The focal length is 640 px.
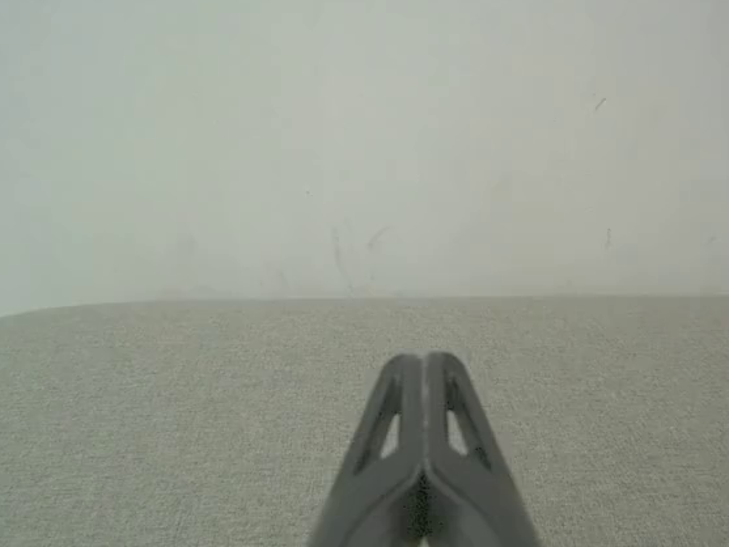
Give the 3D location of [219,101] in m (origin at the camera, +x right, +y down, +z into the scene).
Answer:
(-0.125, -0.150, 0.584)

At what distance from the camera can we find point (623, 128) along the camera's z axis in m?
0.571

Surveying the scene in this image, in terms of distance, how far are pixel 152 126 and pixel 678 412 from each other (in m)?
0.490

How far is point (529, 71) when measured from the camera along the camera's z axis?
1.818ft

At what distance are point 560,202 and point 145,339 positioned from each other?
38.4 cm

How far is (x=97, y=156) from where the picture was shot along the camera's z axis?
615 millimetres

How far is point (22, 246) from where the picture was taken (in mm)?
660

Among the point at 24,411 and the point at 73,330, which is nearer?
the point at 24,411

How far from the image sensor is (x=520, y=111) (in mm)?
570

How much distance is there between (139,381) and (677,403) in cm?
30.5

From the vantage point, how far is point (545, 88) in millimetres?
559

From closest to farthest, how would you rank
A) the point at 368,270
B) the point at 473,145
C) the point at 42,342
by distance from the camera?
the point at 42,342
the point at 473,145
the point at 368,270

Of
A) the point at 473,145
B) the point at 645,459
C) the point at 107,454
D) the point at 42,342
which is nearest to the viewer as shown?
the point at 645,459

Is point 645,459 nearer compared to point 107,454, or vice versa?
point 645,459

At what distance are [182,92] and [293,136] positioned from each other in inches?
3.93

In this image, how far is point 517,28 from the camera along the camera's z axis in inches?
21.21

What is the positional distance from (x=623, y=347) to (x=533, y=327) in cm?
6.1

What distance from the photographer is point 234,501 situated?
292 millimetres

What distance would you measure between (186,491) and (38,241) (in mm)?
442

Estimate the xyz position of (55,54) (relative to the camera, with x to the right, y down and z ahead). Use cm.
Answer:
(-25.8, -18.5, 57.6)

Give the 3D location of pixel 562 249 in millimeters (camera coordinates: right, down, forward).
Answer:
(196, -24, 628)

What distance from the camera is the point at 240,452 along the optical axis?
324 millimetres
